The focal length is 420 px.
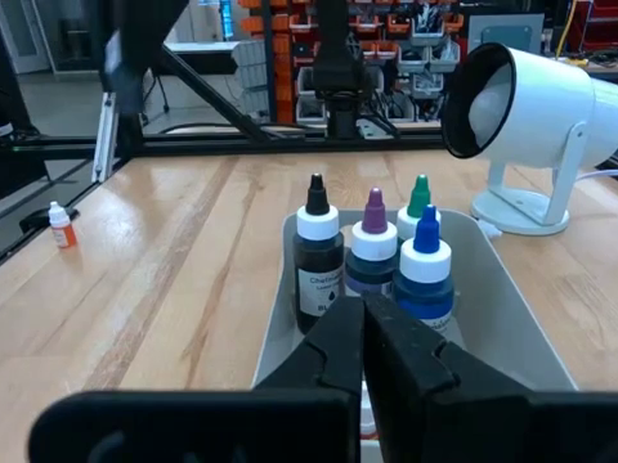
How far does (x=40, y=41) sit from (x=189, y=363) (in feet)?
17.478

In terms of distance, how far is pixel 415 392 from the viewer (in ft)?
0.206

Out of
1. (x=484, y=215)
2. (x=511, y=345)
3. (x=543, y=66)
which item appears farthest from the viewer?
(x=484, y=215)

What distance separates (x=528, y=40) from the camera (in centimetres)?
195.0

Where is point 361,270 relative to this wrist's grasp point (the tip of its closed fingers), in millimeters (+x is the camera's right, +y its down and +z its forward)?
(18, 4, 139)

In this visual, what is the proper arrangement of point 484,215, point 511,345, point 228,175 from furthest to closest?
point 228,175 > point 484,215 > point 511,345

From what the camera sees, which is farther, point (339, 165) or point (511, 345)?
point (339, 165)

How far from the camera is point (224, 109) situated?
26.38 inches

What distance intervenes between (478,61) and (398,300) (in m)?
0.291

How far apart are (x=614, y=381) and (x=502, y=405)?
0.296 meters

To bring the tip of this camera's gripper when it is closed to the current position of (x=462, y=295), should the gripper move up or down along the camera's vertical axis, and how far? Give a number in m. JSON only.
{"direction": "down", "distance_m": 0.026}

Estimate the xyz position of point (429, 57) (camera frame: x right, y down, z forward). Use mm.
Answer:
(582, -843, 1997)

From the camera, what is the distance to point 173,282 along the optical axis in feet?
1.253

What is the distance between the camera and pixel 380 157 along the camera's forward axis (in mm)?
667

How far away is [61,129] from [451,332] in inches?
142.23

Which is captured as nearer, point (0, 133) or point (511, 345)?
point (511, 345)

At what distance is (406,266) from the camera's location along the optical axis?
22.7 cm

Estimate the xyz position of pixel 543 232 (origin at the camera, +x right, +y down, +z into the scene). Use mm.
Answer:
(244, 1, 425)

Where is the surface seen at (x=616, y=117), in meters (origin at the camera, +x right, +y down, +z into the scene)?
(0.288, -0.107, 0.381)

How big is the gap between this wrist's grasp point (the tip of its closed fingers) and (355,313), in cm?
2.0

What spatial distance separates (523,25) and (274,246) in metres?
2.071

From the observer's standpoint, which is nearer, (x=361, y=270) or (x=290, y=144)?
(x=361, y=270)

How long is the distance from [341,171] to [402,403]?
0.563 m

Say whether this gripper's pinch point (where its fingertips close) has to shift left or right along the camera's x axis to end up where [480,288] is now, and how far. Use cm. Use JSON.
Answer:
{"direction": "right", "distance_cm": 9.9}

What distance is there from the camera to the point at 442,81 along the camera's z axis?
2.055 m

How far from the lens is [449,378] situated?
0.061 m

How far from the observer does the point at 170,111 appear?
361.9 cm
